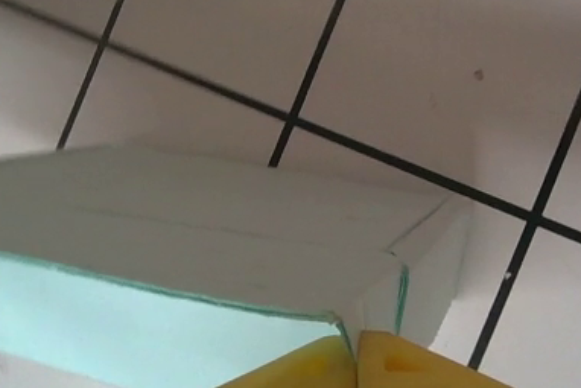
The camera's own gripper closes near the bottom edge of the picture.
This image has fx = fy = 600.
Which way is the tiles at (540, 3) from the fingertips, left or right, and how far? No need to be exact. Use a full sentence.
To be in line with the tiles at (540, 3), the fingertips should slide 70 mm right.
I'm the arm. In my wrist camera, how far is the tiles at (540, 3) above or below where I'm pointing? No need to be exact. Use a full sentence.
Measured in the wrist cam image, the tiles at (540, 3)'s vertical distance from the end effector's aim line is 21 mm up.
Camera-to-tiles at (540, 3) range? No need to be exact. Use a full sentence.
Along the camera's viewing axis, the tiles at (540, 3) are 220 mm out.
